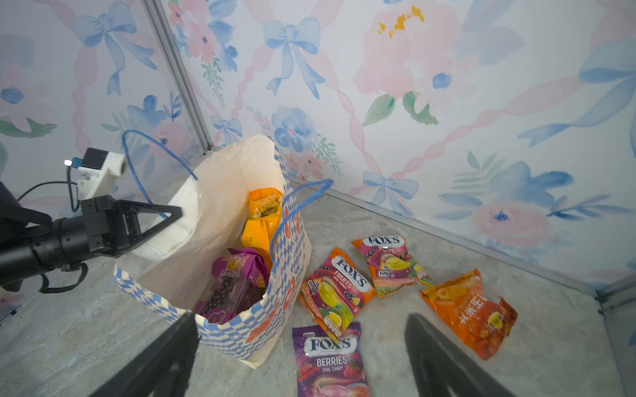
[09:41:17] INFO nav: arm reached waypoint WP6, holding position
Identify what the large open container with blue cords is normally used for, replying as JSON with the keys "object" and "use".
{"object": "gift bag", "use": "holding and carrying gifts or other items"}
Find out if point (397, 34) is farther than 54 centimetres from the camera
No
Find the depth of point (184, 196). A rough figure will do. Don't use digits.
Thirty-six centimetres
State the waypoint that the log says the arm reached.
WP6
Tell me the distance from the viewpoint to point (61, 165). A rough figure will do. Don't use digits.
Fifty-three centimetres
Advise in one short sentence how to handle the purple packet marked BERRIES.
Grip it gently by an edge so that the packet doesn't tear and its contents aren't crushed.
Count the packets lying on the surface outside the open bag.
Four packets
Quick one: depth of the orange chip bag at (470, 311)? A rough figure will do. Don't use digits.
Forty-one centimetres
